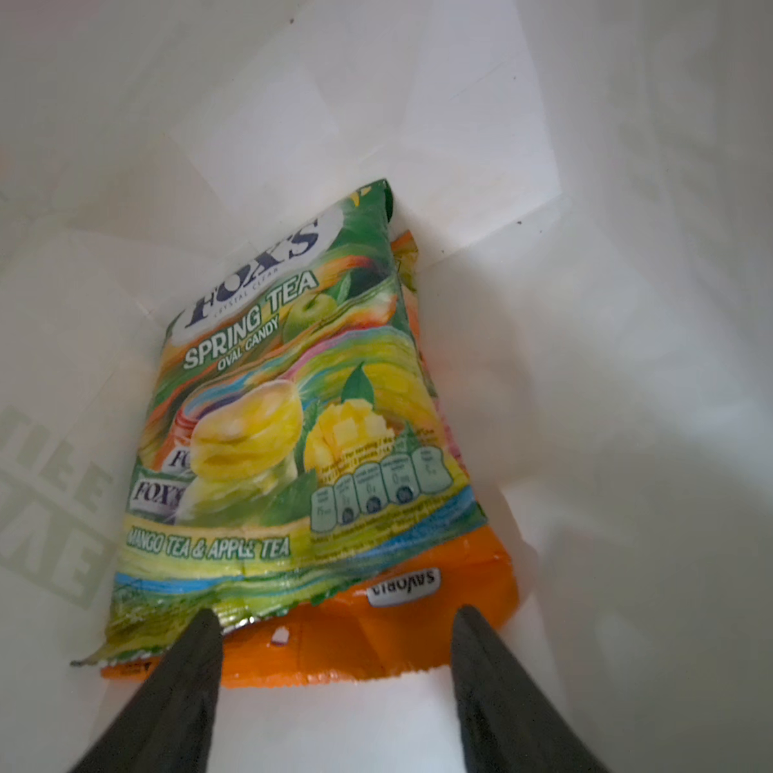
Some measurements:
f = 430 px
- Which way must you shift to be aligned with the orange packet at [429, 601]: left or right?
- Right
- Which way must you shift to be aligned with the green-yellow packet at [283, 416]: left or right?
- Left
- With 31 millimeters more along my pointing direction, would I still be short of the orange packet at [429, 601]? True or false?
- False
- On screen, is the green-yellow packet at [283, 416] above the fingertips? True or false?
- True
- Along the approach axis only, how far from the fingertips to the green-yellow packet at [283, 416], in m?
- About 0.069 meters
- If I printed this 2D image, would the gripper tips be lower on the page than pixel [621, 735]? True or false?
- False
